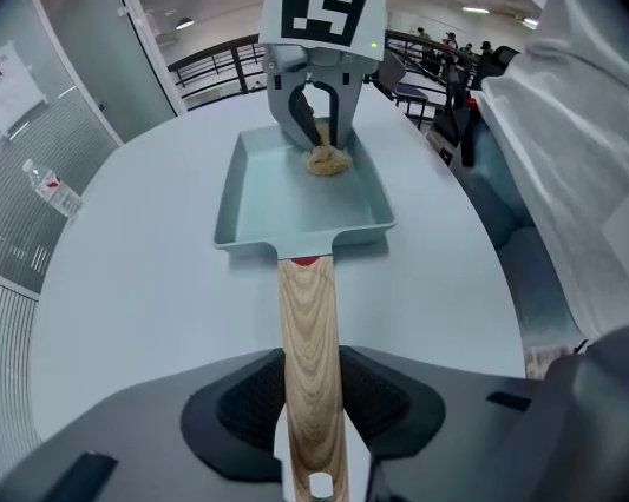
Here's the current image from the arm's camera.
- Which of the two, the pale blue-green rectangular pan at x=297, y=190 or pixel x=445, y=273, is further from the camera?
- the pale blue-green rectangular pan at x=297, y=190
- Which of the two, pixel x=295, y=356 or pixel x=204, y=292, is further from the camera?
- pixel x=204, y=292
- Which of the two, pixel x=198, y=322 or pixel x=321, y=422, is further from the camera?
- pixel x=198, y=322
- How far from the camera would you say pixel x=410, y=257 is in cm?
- 16.3 cm
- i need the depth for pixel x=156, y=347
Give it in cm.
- 12.6 cm
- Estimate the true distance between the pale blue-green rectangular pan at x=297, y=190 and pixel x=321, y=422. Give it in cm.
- 21.5 cm
